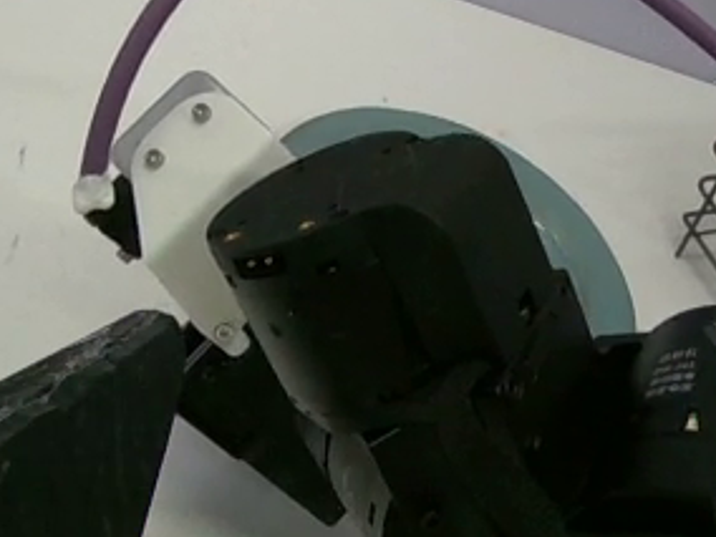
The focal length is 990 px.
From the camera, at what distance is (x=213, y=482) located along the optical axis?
412 mm

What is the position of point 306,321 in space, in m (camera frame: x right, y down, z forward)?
(-0.011, 0.012, 0.230)

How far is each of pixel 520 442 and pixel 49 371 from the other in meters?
0.13

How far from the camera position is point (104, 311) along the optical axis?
1.462 feet

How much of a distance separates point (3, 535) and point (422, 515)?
0.482 ft

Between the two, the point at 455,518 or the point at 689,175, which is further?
the point at 689,175

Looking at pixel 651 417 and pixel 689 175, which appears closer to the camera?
pixel 651 417

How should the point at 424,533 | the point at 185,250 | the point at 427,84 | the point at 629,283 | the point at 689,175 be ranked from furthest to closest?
the point at 689,175
the point at 427,84
the point at 629,283
the point at 185,250
the point at 424,533

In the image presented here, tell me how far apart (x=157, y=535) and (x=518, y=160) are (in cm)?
31.6

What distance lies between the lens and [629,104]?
725mm

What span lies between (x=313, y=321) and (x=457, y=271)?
0.04m

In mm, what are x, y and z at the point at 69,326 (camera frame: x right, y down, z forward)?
(-121, 24, 435)

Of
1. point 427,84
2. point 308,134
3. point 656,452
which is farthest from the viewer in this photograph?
point 427,84

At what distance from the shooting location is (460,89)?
2.148 feet

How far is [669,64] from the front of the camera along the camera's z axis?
783 millimetres

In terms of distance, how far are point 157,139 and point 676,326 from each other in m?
0.16

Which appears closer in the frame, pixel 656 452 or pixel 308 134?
pixel 656 452

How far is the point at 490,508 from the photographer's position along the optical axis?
22.5 centimetres

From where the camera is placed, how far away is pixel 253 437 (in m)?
0.35

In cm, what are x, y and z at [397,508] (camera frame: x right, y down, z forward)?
(1.0, 5.7, 23.7)

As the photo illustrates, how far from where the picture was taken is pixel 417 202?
21.0 cm

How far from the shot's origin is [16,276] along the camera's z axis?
1.451 ft

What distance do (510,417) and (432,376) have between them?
0.80 inches
